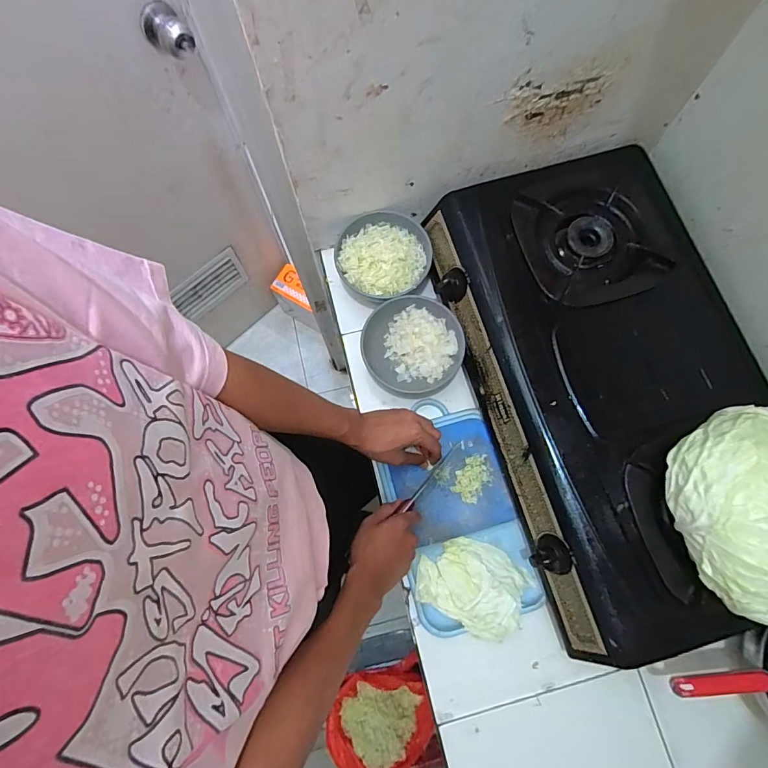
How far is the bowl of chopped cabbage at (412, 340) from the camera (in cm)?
70.7
